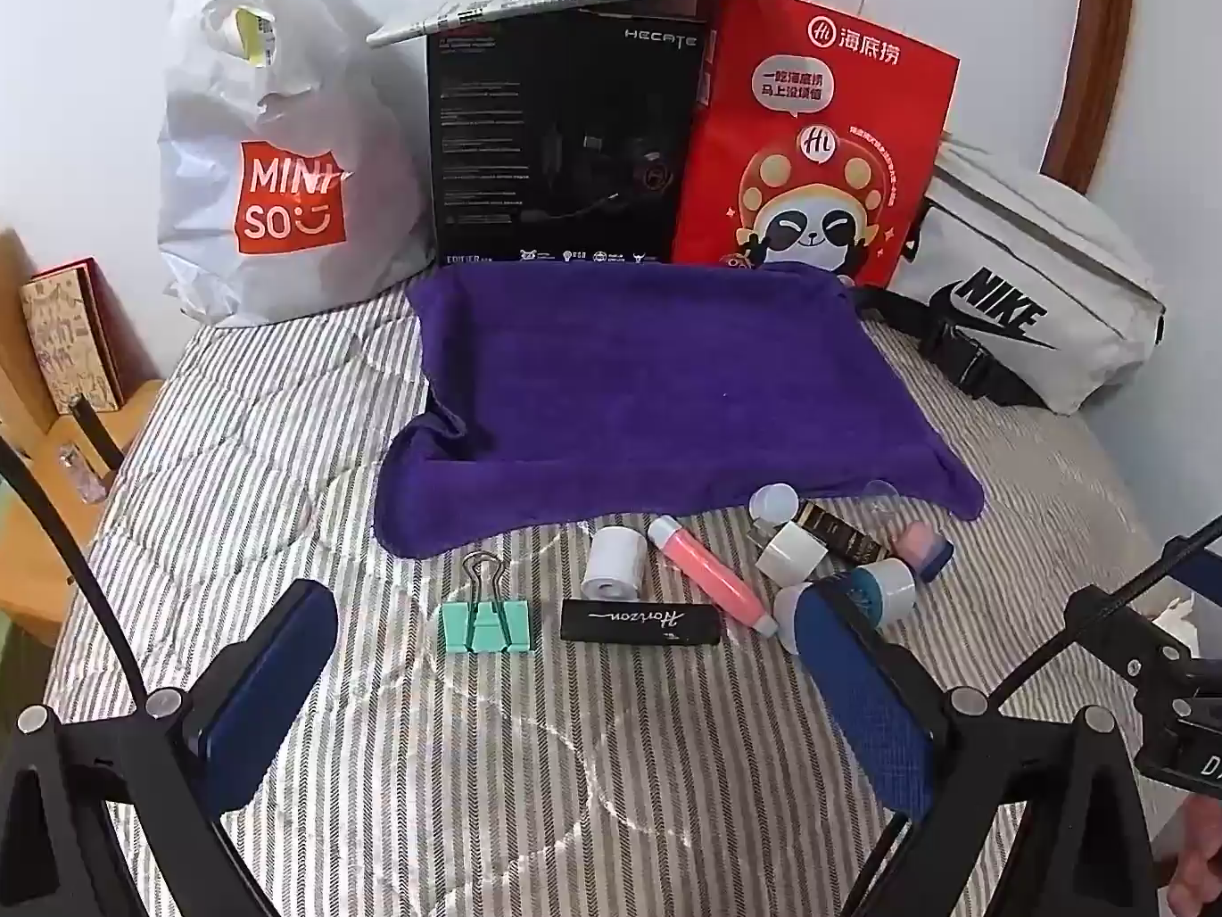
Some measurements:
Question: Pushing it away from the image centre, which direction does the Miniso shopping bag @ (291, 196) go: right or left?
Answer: left

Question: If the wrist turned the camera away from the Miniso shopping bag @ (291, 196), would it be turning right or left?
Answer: right

